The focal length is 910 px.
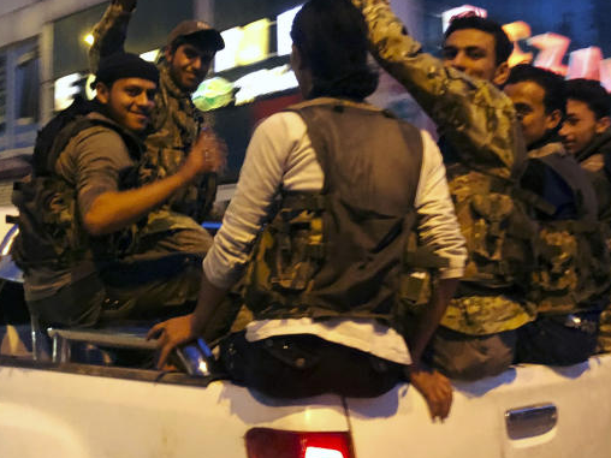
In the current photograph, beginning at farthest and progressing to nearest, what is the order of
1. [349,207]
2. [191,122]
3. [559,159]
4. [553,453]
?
[191,122] → [559,159] → [553,453] → [349,207]

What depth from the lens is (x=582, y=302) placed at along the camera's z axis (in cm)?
290

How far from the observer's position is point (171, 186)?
251 cm

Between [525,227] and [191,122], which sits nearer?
[525,227]

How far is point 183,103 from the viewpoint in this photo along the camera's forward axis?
12.3 ft

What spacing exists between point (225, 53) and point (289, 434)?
45.4 feet

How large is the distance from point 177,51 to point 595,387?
209 cm

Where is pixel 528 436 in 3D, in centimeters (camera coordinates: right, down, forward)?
(59, 55, 248)

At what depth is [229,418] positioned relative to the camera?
208cm

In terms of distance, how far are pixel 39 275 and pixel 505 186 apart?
4.83 feet

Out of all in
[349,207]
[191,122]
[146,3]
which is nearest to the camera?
[349,207]

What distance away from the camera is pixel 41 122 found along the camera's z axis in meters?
19.6

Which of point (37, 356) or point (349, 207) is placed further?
point (37, 356)

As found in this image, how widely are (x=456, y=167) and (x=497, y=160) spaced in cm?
14

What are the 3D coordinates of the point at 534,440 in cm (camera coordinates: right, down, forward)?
(61, 56, 250)

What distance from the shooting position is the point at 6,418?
8.60 feet

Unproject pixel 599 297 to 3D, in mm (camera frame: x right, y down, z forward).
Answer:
(980, 226, 3114)

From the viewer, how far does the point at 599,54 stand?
1668 centimetres

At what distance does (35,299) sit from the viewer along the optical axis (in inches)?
114

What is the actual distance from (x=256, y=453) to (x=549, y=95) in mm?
1877

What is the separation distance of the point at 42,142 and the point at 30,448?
1039mm

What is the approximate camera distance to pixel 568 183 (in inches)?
117

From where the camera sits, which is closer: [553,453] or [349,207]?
[349,207]
